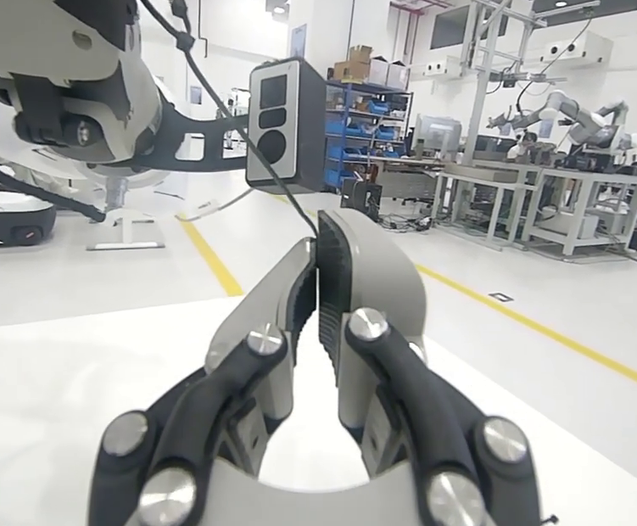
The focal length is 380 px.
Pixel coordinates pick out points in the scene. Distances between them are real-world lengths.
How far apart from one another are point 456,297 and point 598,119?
2145 mm

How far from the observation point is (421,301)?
102 millimetres

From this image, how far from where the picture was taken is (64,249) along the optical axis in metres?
2.429

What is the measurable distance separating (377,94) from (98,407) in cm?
532.6

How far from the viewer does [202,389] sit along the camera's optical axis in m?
0.077

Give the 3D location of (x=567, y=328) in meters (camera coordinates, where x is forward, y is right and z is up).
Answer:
(2.147, 1.384, -0.355)

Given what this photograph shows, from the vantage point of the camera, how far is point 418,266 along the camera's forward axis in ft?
9.531

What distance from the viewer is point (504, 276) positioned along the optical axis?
286.9 cm

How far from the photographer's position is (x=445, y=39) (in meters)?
5.774

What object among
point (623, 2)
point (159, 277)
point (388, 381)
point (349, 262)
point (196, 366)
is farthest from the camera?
point (623, 2)

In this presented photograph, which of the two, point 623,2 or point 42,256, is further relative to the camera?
point 623,2

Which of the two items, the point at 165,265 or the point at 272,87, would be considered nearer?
the point at 272,87

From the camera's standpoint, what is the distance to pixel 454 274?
280.1 cm

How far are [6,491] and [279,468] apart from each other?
205 millimetres

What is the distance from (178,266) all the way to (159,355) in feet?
6.743

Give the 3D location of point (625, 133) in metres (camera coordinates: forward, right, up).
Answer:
(3.350, 2.772, 1.184)

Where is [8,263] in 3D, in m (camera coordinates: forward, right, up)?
(2.160, -1.790, 0.008)

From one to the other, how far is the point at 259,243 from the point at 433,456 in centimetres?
302.7

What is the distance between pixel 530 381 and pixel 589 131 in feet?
8.446

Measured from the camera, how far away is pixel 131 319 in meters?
0.537

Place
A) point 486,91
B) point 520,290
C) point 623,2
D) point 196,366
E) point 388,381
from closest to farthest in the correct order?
point 388,381 → point 196,366 → point 520,290 → point 486,91 → point 623,2

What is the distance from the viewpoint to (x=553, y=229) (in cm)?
351.1

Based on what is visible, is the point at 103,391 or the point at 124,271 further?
the point at 124,271
